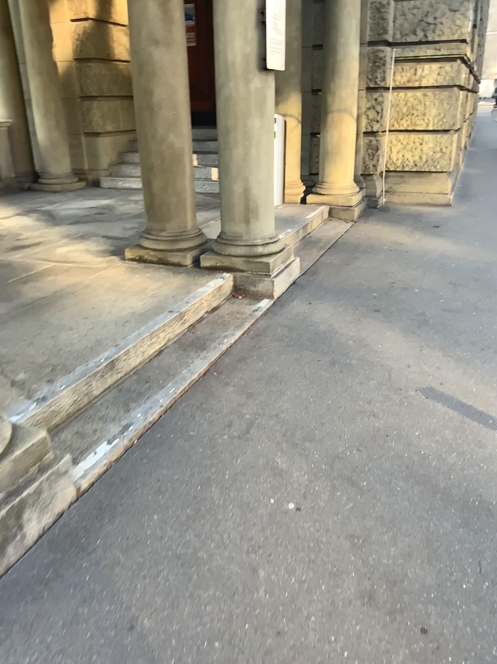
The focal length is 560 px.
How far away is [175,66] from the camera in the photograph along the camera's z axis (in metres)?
3.99

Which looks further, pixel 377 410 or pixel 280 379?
pixel 280 379

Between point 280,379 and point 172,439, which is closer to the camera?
point 172,439

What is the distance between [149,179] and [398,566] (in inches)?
134

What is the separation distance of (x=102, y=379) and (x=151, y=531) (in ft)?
3.20

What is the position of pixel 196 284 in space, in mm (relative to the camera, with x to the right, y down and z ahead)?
(-365, -334, 3936)

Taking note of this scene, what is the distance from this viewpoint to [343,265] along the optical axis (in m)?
4.82

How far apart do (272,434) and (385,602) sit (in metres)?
0.95

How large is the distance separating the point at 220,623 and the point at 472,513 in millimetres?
1014

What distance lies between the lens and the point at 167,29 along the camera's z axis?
3.92 meters

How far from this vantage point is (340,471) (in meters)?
2.31

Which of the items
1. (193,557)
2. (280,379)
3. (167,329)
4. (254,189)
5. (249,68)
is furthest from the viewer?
(254,189)

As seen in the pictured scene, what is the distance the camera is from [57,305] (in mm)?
3485

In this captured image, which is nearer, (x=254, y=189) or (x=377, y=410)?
(x=377, y=410)

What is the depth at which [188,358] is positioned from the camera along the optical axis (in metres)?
3.16

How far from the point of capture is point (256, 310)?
3.86 metres

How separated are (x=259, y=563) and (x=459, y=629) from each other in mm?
626

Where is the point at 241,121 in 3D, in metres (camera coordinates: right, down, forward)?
(-0.05, -1.47, 3.91)

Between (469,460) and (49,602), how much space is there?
5.52 ft

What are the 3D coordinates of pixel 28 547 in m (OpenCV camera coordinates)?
(-0.74, 0.73, 1.90)

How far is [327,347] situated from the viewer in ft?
11.1

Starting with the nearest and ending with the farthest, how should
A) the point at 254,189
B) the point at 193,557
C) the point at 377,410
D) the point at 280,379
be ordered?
the point at 193,557 → the point at 377,410 → the point at 280,379 → the point at 254,189

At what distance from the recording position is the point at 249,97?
382cm
